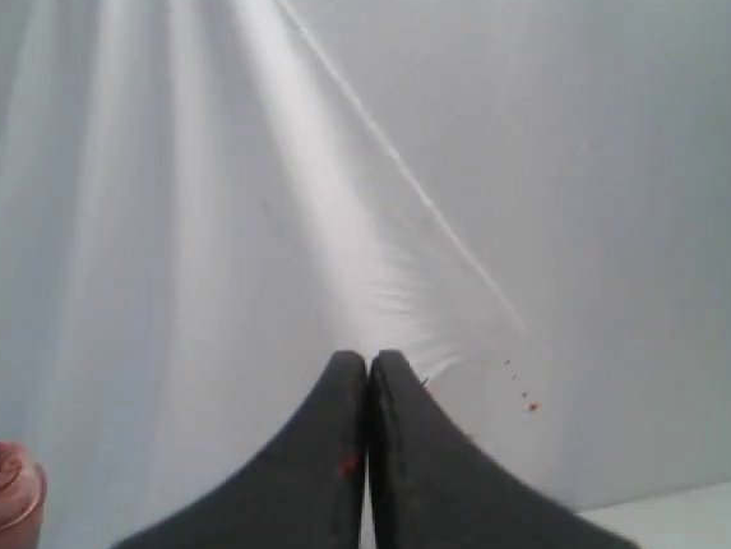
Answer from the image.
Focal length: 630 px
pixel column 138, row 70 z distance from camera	28.0 inches
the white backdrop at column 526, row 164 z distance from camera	26.0 inches
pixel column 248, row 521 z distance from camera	2.5 inches
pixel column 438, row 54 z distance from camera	25.8 inches
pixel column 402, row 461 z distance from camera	3.1 inches
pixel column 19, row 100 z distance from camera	30.1 inches
